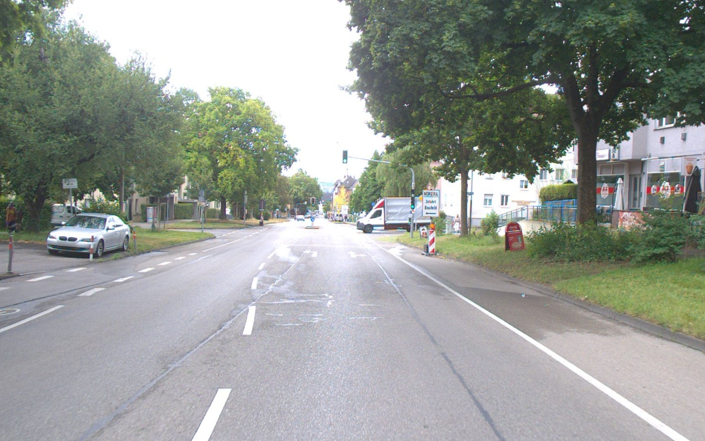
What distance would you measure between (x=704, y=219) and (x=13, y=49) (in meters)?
13.8

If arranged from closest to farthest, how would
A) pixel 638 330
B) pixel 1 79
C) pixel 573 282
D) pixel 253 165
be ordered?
pixel 638 330, pixel 573 282, pixel 1 79, pixel 253 165

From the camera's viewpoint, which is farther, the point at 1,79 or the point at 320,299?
the point at 1,79

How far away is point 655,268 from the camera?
1410cm

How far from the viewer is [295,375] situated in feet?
22.5

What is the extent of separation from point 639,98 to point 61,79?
22512 millimetres

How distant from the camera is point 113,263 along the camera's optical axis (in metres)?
23.8

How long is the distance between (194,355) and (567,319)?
20.5 ft

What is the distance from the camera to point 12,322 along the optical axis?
34.2 ft

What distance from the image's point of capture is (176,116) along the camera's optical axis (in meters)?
30.9

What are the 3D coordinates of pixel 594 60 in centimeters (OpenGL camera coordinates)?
(659, 414, -1803)

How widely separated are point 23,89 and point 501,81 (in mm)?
19260

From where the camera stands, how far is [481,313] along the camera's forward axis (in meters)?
11.6

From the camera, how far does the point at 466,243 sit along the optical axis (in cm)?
3354

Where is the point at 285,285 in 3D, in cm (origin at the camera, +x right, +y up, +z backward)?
(-163, -150, -1634)

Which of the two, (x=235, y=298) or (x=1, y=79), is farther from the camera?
(x=1, y=79)

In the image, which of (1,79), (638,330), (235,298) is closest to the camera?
(638,330)

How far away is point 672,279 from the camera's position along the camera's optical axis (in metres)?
12.6

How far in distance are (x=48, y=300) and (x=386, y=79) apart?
10.8m

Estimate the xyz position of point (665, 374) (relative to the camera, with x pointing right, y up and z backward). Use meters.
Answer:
(3.26, -1.53, -6.87)

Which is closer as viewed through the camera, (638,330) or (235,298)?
(638,330)

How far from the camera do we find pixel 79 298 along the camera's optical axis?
13.5m

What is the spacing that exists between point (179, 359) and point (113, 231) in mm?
20079
